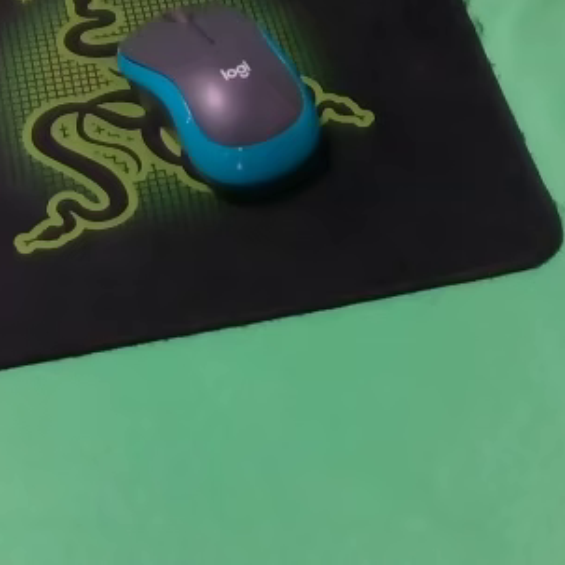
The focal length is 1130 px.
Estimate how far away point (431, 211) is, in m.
0.433
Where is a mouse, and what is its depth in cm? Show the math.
Location: (220, 96)
Edges: (176, 130), (282, 49)
Size in pixels = √((282 - 176)² + (130 - 49)²) = 133 px
Real size ≈ 5.2 cm
Distance = focal length · real size / size in pixels = 1130 · 5.2 / 133 = 44.2 cm
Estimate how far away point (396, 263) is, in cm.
42.0
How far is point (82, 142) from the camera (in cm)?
44.9
